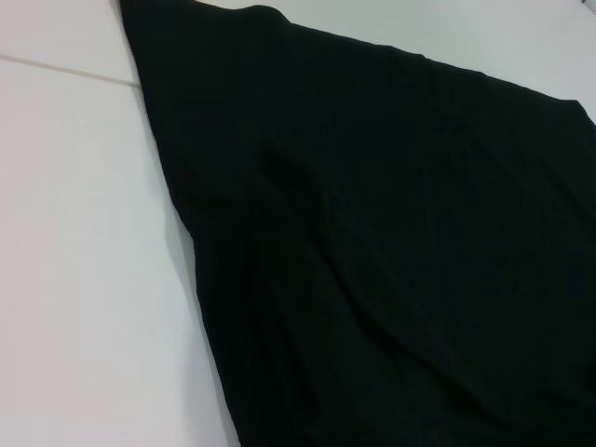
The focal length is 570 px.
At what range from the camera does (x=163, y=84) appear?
1.124 feet

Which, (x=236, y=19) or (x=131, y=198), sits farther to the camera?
(x=236, y=19)

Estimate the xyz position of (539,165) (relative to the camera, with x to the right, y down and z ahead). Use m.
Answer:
(0.218, -0.054, 0.503)

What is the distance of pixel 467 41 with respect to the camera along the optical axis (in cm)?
64.3

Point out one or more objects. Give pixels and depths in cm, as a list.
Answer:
- black shirt [391,242]: 33.9 cm

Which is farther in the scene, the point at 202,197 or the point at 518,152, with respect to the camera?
the point at 518,152

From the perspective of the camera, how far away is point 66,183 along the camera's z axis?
26.2 cm

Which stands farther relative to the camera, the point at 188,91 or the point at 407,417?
the point at 188,91

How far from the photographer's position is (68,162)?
0.891ft

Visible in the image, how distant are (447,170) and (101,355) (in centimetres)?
29.8

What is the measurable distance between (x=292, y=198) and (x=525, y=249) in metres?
0.186

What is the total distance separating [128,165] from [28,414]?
0.135 metres

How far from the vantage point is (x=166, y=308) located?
0.793ft

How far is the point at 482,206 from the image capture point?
16.31 inches

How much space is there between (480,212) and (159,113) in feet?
0.760

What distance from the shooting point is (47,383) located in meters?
0.200

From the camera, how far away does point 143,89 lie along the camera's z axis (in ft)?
1.089

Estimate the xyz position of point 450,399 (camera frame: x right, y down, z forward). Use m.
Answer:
(0.076, 0.082, 0.273)
